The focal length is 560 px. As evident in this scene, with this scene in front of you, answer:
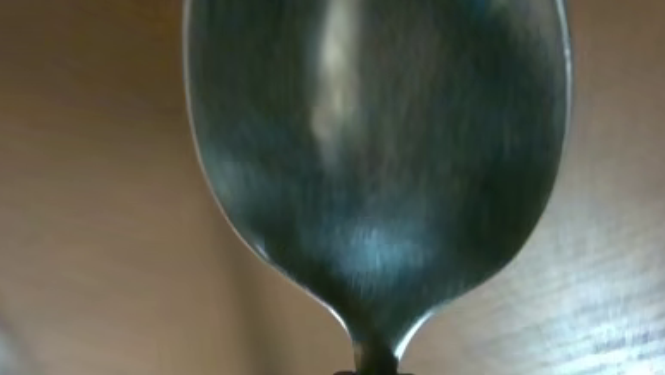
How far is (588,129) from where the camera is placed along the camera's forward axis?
0.461ft

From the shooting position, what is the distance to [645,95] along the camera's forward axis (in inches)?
5.42

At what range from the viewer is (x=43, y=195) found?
0.486ft

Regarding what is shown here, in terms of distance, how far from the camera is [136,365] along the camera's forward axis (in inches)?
6.43

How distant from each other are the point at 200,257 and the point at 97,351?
4.3 centimetres

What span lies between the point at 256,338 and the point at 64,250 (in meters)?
0.06

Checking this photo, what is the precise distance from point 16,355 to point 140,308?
39mm

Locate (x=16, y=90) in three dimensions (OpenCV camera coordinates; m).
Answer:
(-0.076, -0.024, 0.140)

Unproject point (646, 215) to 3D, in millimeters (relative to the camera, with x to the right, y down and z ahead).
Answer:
(87, 8, 147)

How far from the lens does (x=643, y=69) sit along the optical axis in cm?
13.6

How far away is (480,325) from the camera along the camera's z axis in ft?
0.52

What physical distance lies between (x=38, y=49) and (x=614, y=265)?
160 mm

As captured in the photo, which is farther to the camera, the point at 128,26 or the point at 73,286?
the point at 73,286

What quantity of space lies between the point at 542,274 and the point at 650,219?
0.109ft

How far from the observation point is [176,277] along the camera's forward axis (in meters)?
0.15

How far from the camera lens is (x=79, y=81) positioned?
139 mm

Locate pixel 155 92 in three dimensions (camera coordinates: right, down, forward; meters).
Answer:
(-0.043, -0.023, 0.140)

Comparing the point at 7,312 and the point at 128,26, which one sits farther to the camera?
the point at 7,312

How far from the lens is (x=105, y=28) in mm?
135

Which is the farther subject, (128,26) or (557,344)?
(557,344)

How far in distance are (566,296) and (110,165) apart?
5.07 inches
